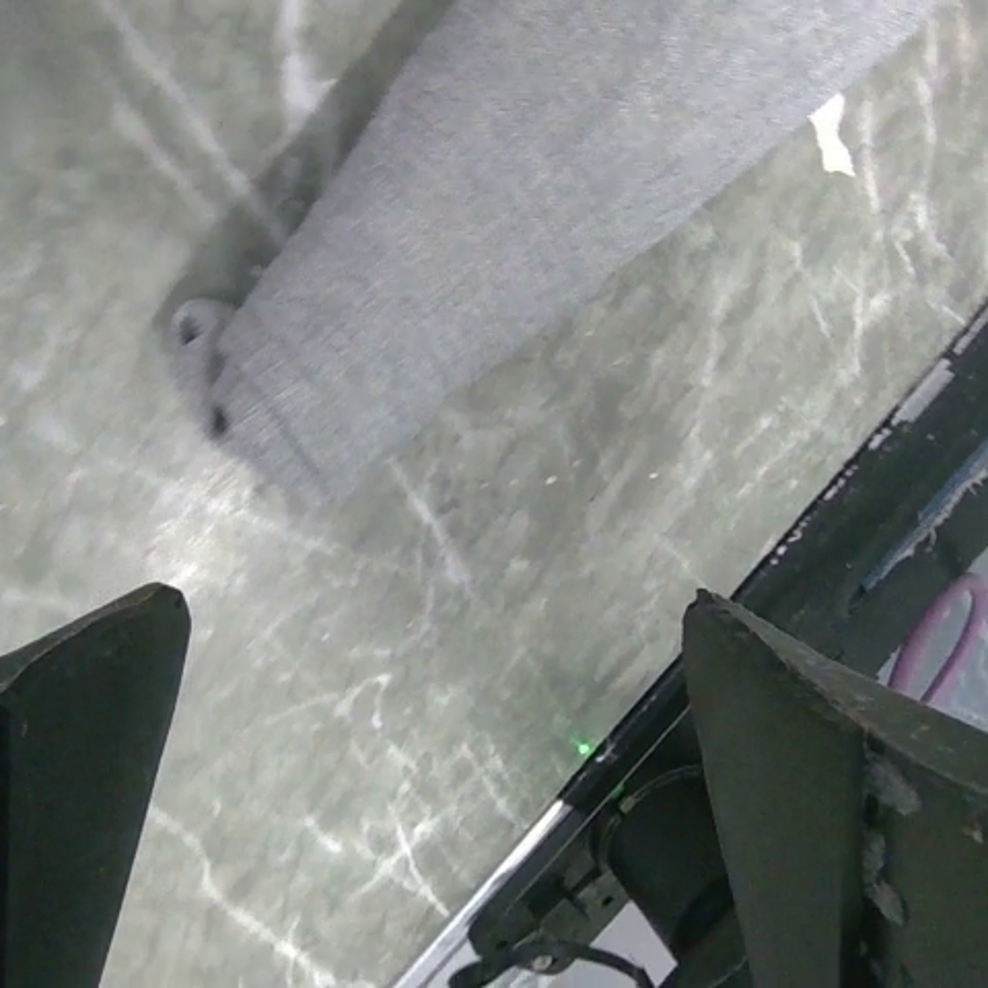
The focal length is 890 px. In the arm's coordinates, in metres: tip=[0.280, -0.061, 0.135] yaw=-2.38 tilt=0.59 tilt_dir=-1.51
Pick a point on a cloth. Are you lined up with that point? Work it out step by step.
Cloth: at (575, 114)
Where the gripper would land: (303, 423)
Offset right in the image ≈ 0.076 m
Offset up in the image ≈ 0.071 m
Image right, in the arm's axes = (cos(yaw), sin(yaw)) = (cos(-2.38), sin(-2.38)) = (-0.724, -0.690)
Image up, in the arm's axes = (-sin(yaw), cos(yaw)) = (0.690, -0.724)
Move = offset right × image right + offset up × image up = 0.076 × (-0.724, -0.690) + 0.071 × (0.690, -0.724) = (-0.006, -0.104) m
Target = tip + move = (0.280, -0.061) + (-0.006, -0.104) = (0.274, -0.165) m
Distance to move = √((-0.006)² + (-0.104)²) = 0.104 m
Lined up (within 0.02 m)? 0.104 ≥ 0.02, so no
